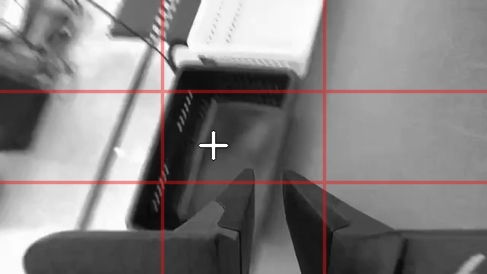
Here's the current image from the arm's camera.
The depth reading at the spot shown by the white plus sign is twenty-six centimetres.
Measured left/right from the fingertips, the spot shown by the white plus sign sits four centimetres to the left.
